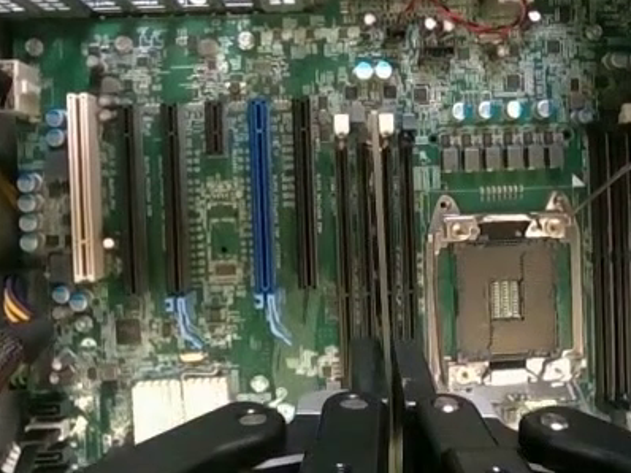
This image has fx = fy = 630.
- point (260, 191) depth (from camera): 29.6 cm
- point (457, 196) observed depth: 30.3 cm
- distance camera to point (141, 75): 29.8 cm
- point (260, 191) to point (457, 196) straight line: 9.5 cm
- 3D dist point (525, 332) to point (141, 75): 22.5 cm
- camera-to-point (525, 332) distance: 30.7 cm
